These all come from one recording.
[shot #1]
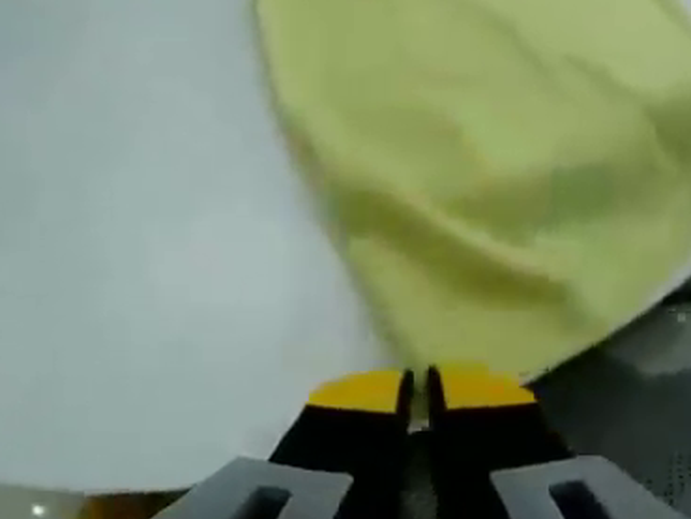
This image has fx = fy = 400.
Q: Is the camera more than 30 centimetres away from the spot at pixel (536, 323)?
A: no
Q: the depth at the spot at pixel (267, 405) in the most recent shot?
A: around 13.3 centimetres
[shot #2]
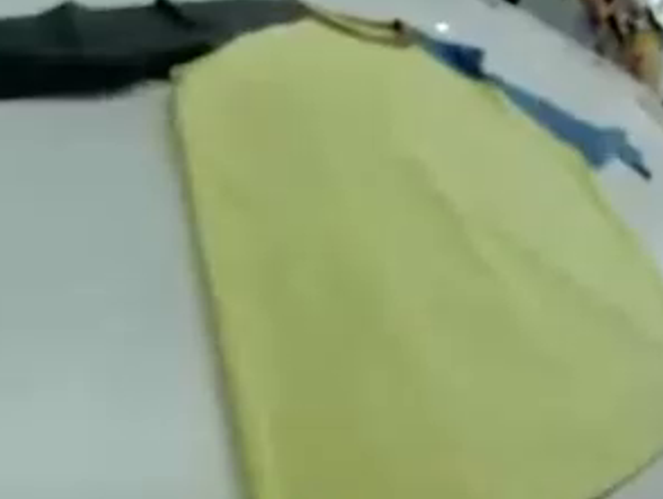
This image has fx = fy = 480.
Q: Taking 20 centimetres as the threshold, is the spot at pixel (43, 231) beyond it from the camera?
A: no
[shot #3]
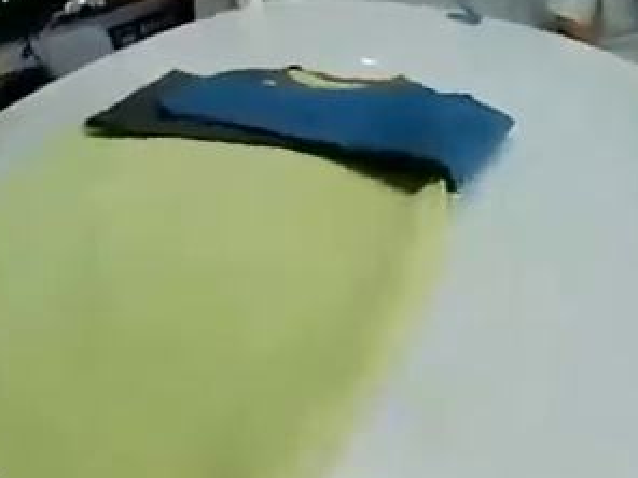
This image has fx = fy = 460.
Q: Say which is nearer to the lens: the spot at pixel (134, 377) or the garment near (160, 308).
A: the spot at pixel (134, 377)
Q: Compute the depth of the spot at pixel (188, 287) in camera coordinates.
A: around 21.2 centimetres
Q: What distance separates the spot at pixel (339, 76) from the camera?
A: around 48.0 centimetres
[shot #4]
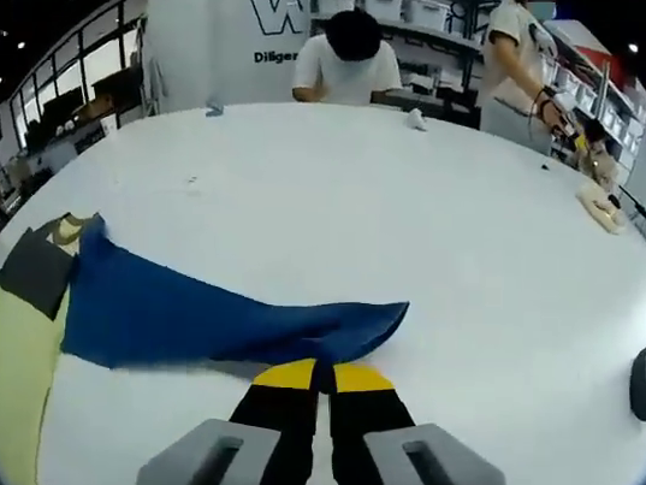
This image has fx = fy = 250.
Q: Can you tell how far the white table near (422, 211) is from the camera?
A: around 32.4 centimetres
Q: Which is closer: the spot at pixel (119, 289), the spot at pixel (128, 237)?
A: the spot at pixel (119, 289)
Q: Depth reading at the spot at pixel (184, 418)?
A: around 12.8 centimetres
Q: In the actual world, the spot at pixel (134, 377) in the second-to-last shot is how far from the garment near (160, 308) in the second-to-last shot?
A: around 4.0 centimetres
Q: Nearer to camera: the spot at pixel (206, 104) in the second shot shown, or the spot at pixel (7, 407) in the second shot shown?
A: the spot at pixel (7, 407) in the second shot shown
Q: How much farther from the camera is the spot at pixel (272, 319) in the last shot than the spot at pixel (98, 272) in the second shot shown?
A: 2.9 centimetres
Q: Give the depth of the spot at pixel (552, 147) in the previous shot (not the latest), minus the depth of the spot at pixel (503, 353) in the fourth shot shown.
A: 17.7 centimetres
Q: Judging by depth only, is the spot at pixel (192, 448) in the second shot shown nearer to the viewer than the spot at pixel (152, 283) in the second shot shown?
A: yes
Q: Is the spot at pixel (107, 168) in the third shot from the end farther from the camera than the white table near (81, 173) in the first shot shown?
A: yes
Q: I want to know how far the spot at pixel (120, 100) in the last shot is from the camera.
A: around 158.3 centimetres
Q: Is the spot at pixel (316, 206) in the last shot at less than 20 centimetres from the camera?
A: no
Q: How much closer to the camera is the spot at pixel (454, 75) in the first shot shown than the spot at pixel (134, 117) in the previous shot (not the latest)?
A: 22.5 centimetres
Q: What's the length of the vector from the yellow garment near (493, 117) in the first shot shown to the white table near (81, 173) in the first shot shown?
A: around 19.4 centimetres
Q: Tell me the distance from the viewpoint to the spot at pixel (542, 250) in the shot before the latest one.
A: around 23.7 centimetres
